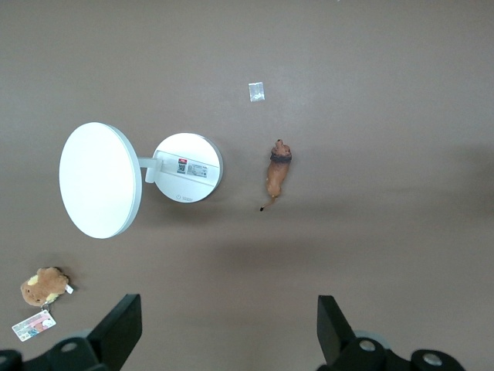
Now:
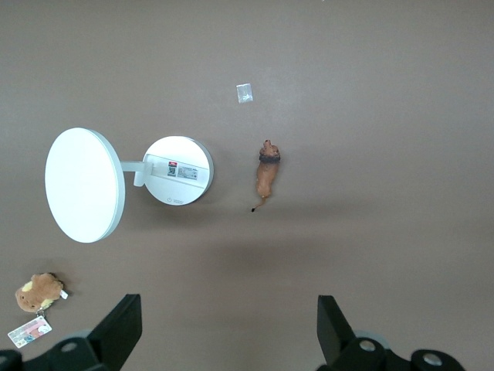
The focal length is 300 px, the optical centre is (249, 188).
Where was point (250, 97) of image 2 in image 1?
[262, 96]
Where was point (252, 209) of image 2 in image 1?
[261, 209]
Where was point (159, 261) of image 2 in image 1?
[166, 258]
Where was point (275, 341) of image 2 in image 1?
[279, 340]
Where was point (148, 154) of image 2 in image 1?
[158, 150]
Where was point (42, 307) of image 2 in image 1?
[47, 301]
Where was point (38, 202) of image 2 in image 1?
[45, 196]
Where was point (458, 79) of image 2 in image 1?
[472, 84]
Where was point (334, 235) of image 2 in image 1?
[342, 236]
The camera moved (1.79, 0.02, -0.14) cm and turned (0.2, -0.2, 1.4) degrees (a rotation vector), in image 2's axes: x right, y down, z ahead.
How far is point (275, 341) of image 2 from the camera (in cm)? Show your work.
Same point in image 1: (279, 340)
Lens distortion: small
Without the rotation = (279, 340) rotated by (-0.2, 0.2, -1.4) degrees = (284, 341)
Parallax in x = 284 - 275 = 9 px, too small to triangulate
Depth by eye ≈ 57.2 cm
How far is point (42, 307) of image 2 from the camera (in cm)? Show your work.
Same point in image 1: (47, 301)
Lens distortion: small
Without the rotation = (47, 301) rotated by (-0.2, 0.2, -1.4) degrees = (51, 307)
Parallax in x = 51 - 42 = 9 px, too small to triangulate
Depth by eye ≈ 55.7 cm
